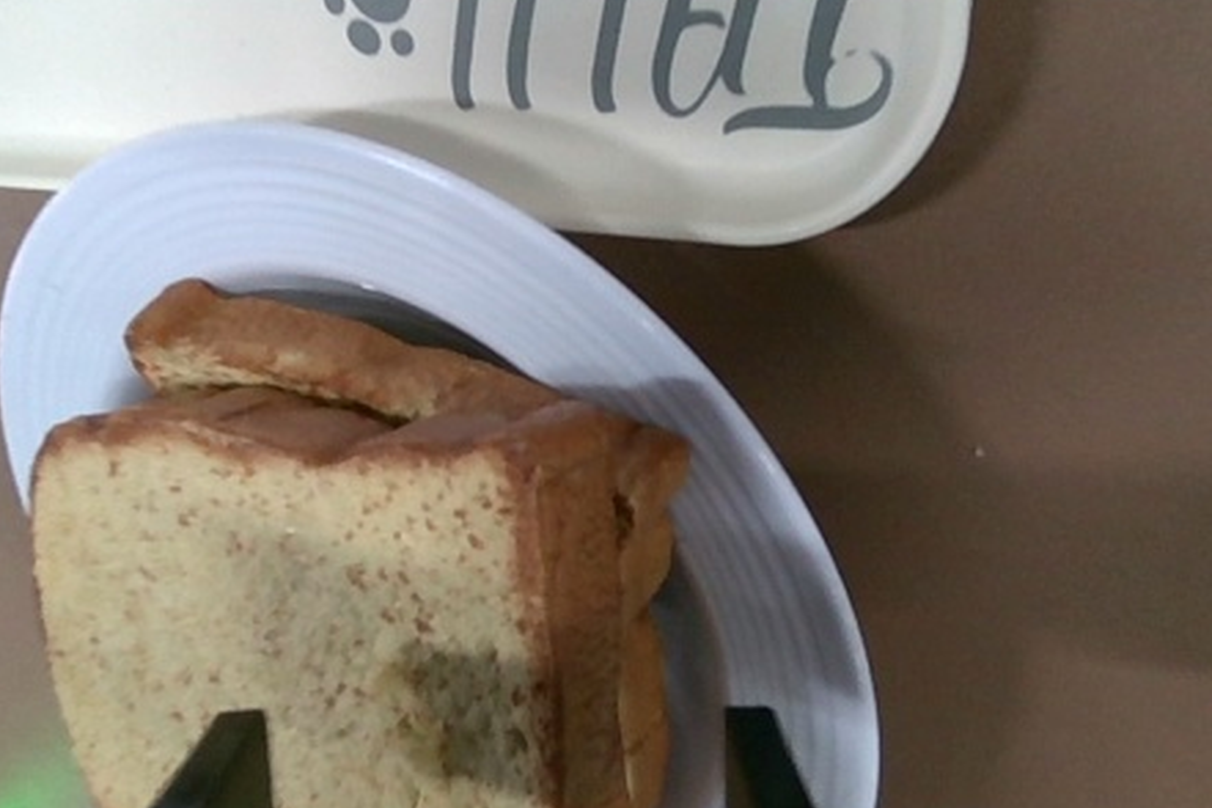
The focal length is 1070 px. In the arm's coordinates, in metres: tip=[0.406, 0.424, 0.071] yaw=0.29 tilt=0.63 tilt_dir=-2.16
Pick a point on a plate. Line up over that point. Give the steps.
Plate: pixel (245, 204)
Where the gripper would land: (496, 746)
Error right in the picture ≈ -0.074 m
Error up in the picture ≈ 0.063 m
Picture right, in the arm's axes = (cos(yaw), sin(yaw)) = (cos(0.29), sin(0.29)) = (0.958, 0.286)
Picture up, in the arm's axes = (-sin(yaw), cos(yaw)) = (-0.286, 0.958)
Move = error right × picture right + error up × picture up = -0.074 × (0.958, 0.286) + 0.063 × (-0.286, 0.958) = (-0.089, 0.039) m
Goal = tip + move = (0.406, 0.424) + (-0.089, 0.039) = (0.317, 0.463) m
Distance to move = √((-0.089)² + 0.039²) = 0.097 m
Lined up already (within 0.02 m)? 0.097 ≥ 0.02, so no
